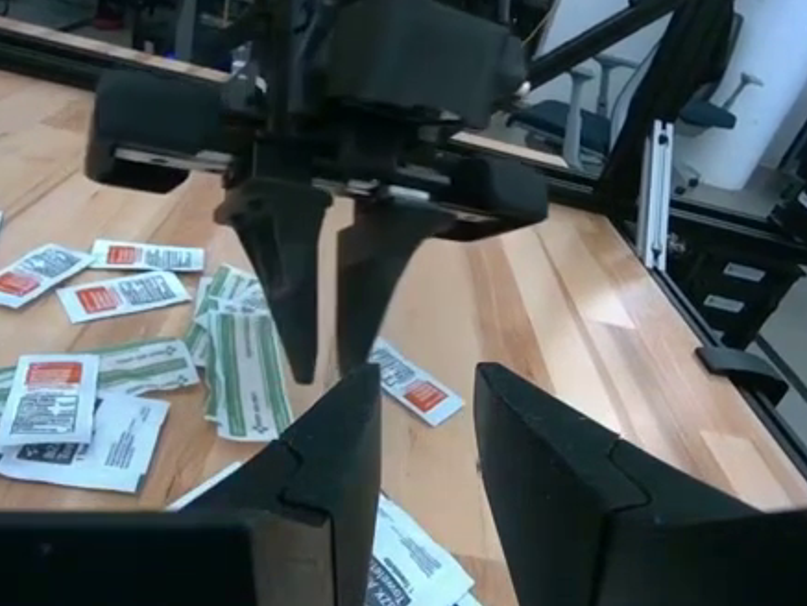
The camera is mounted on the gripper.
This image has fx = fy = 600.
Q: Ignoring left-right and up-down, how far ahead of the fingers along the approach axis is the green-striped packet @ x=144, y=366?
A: It's 6.1 inches.
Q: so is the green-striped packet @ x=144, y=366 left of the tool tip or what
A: Yes
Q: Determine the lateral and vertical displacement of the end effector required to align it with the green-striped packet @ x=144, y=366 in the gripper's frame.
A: It's 4.7 inches to the left and 2.9 inches down.
